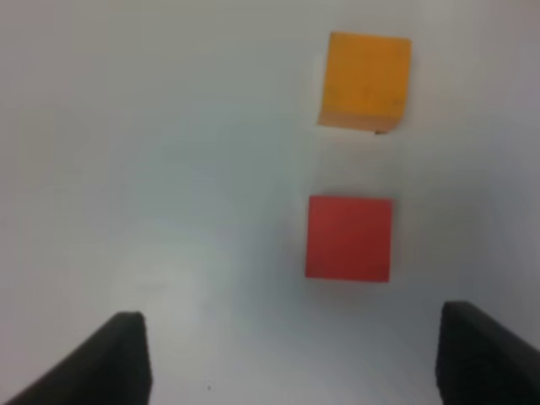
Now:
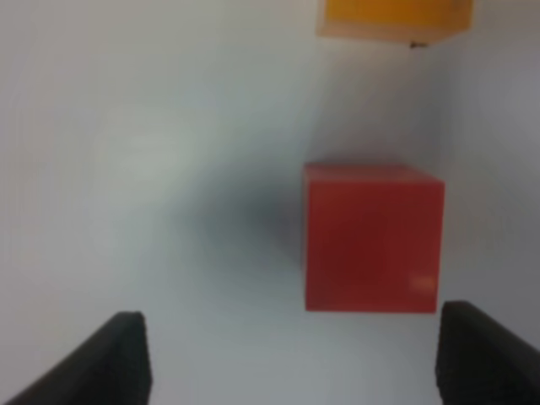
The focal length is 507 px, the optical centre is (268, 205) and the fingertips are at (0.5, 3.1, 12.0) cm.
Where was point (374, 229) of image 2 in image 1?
[349, 227]
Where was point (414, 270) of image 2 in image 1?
[374, 253]
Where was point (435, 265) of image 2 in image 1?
[387, 250]
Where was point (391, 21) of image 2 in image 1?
[356, 111]
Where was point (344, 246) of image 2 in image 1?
[330, 236]
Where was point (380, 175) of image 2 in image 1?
[354, 200]
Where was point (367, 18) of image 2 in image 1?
[343, 109]
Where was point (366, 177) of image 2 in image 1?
[344, 199]
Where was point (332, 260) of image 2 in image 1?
[322, 244]
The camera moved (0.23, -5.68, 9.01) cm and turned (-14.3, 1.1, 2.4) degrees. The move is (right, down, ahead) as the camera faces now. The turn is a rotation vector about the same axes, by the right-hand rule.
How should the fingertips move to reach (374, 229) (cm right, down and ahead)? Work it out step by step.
In image 1: (349, 227)
Lens distortion: small
Corrected for the turn = (349, 227) rotated by (14.3, -1.1, -2.4) degrees = (339, 96)
Parallax in y = 96 − 229 = -133 px
Pixels from centre = 96 − 205 = -109 px
Depth = (focal length × move down − pixels from centre × move ahead) / parallax = (507 × (-5.68) − (-109) × 9.01) / (-133) = (-2879.76 − (-982.09)) / (-133) = -1897.67 / (-133) = 14.3 cm
Right of the camera = (x − centre x) × depth / focal length = (374 − 268) × 14.3 / 507 = 3.0 cm
Down from the camera = (y − centre y) × depth / focal length = (229 − 205) × 14.3 / 507 = 0.7 cm
Offset = (right, down, depth) − fingertips = (3.0, 0.7, 14.3) − (0.5, 3.1, 12.0) = (2.5, -2.4, 2.3) cm
Between the fingers? no
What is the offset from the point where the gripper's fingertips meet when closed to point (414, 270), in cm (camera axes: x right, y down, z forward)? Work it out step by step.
In image 1: (374, 253)
Lens distortion: small
Corrected for the turn = (374, 253) rotated by (14.3, -1.1, -2.4) degrees = (364, 121)
Parallax in y = 121 − 270 = -149 px
Pixels from centre = 121 − 205 = -84 px
Depth = (focal length × move down − pixels from centre × move ahead) / parallax = (507 × (-5.68) − (-84) × 9.01) / (-149) = (-2879.76 − (-756.84)) / (-149) = -2122.92 / (-149) = 14.2 cm
Right of the camera = (x − centre x) × depth / focal length = (414 − 268) × 14.2 / 507 = 4.1 cm
Down from the camera = (y − centre y) × depth / focal length = (270 − 205) × 14.2 / 507 = 1.8 cm
Offset = (right, down, depth) − fingertips = (4.1, 1.8, 14.2) − (0.5, 3.1, 12.0) = (3.6, -1.3, 2.2) cm
Between the fingers? no
